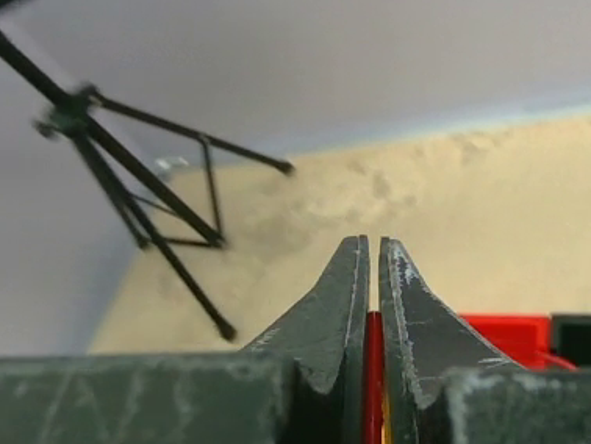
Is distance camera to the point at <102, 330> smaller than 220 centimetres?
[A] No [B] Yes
B
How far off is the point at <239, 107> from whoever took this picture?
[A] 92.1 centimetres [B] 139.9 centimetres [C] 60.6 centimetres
A
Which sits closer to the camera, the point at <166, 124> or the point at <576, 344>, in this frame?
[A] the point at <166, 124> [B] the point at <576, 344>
B
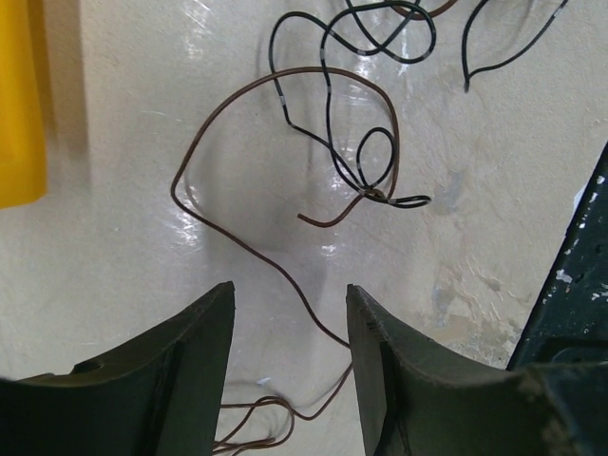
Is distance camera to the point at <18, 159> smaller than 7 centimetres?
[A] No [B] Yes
A
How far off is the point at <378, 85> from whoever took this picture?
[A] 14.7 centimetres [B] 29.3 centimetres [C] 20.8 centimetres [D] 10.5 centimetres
A
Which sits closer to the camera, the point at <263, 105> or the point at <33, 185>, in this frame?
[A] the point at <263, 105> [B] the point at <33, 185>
B
